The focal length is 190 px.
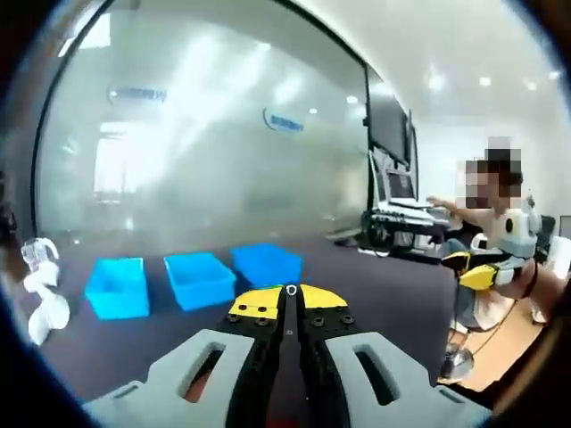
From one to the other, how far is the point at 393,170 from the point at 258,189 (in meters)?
1.00

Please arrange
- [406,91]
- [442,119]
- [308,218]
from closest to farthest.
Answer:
1. [308,218]
2. [406,91]
3. [442,119]

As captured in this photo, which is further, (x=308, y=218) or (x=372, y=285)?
(x=308, y=218)

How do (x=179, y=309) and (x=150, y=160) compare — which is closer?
(x=179, y=309)

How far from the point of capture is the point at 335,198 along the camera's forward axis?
44.31 inches

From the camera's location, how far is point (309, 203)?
0.97 m

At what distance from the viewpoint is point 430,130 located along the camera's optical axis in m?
2.56

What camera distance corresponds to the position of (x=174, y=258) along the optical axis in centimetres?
36.1

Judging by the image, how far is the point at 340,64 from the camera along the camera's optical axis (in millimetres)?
1103

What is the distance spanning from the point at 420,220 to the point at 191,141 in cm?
88.2

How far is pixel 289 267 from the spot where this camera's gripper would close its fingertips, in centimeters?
28.6

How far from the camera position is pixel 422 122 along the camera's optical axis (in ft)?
8.72

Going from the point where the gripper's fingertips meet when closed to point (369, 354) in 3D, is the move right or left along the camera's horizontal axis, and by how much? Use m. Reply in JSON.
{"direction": "right", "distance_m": 0.029}

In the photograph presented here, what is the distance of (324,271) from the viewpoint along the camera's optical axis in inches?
18.90

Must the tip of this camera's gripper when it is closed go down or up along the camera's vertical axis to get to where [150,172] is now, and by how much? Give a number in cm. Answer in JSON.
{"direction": "up", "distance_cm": 15.4}

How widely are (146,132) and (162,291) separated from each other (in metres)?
0.47

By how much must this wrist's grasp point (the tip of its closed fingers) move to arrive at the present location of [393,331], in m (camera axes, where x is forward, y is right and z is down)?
(0.091, 0.163, 0.146)

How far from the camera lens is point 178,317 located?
22.6 cm

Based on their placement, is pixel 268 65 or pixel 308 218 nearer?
pixel 268 65

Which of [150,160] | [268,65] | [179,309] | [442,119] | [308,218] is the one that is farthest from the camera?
[442,119]

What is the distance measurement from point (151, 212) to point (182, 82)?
45.5 cm

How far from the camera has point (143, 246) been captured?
461mm

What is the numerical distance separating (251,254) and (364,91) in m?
1.62

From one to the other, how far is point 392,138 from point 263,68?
68.0cm

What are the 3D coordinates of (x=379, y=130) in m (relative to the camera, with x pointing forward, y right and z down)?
(0.652, 0.349, -0.298)

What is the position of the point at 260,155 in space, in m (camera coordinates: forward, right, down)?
(0.741, -0.127, -0.203)

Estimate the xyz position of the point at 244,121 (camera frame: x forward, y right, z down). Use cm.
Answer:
(67.2, -18.5, -32.8)
